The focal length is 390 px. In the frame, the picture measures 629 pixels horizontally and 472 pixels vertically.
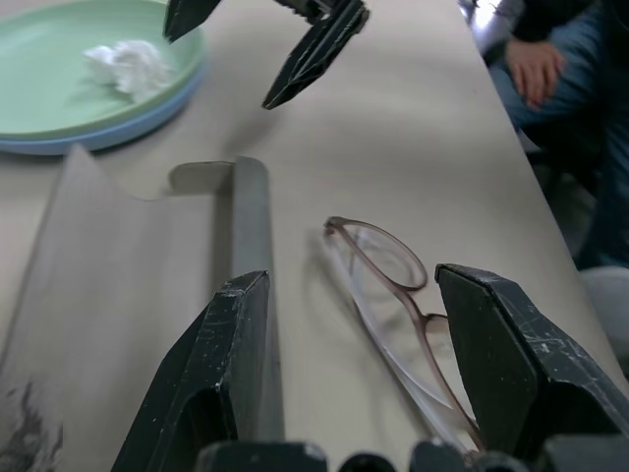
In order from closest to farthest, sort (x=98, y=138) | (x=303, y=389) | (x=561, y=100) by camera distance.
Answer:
(x=303, y=389) < (x=98, y=138) < (x=561, y=100)

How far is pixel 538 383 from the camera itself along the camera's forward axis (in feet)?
0.199

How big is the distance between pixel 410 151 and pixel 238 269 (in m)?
0.156

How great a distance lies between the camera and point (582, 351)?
6.4 cm

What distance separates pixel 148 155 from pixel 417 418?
208 millimetres

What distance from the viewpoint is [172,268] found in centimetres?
19.4

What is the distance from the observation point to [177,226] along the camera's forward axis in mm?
206

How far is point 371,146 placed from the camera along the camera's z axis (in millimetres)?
262

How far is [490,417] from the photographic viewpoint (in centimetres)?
7.4

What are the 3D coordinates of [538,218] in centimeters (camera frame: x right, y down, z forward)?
(13.5, -1.2, 23.3)

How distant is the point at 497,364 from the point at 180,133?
0.236 m

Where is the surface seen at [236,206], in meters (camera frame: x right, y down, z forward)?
(-0.037, -0.015, 0.182)

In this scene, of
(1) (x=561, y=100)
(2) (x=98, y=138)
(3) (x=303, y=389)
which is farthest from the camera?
(1) (x=561, y=100)

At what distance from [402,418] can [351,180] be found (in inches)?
5.40

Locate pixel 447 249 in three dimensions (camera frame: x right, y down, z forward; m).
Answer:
(0.073, 0.006, 0.213)

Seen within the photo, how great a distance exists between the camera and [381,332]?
18.1 centimetres

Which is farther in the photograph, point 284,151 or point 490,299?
point 284,151

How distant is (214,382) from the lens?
0.061 meters

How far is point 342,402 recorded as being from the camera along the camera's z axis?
0.164 metres

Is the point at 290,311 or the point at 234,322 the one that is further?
the point at 290,311

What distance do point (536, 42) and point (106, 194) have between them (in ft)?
2.906

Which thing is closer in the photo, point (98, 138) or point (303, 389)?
point (303, 389)

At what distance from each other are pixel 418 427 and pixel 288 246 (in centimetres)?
10.6
